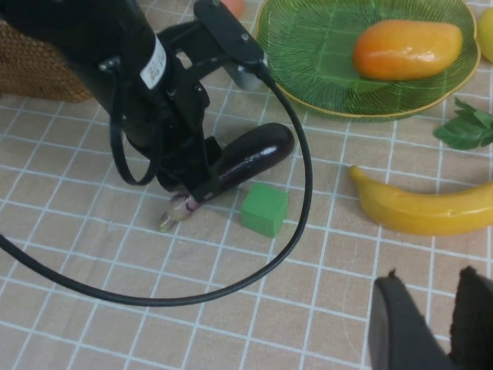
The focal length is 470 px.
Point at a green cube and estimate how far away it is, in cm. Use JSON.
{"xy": [265, 209], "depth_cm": 43.6}
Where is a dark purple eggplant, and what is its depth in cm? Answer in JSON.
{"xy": [253, 152], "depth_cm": 47.3}
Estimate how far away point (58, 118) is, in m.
0.570
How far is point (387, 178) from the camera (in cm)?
48.5
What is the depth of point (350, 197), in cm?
47.7
